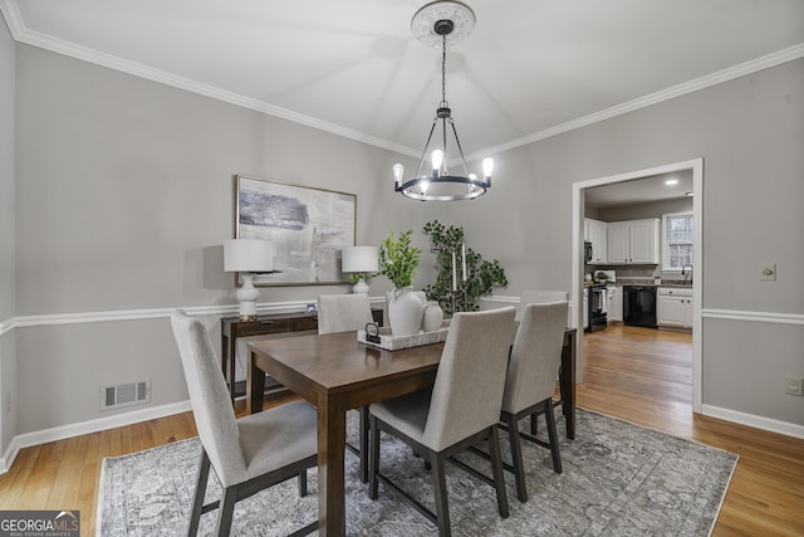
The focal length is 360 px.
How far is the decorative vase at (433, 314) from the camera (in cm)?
211.1
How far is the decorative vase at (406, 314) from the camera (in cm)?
196.9
